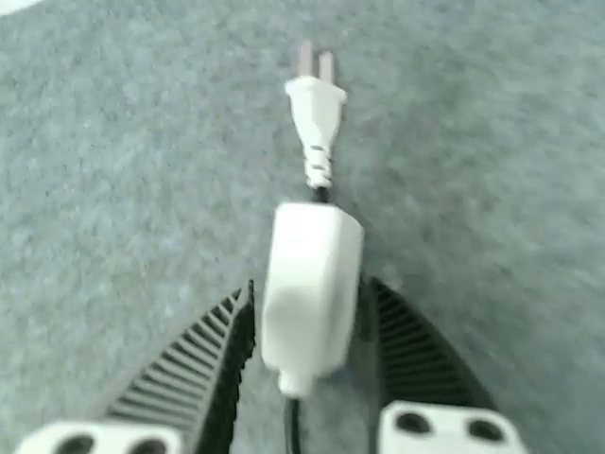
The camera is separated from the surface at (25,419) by 6.3 in.
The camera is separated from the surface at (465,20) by 7.0 in.
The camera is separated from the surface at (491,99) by 6.4 in.
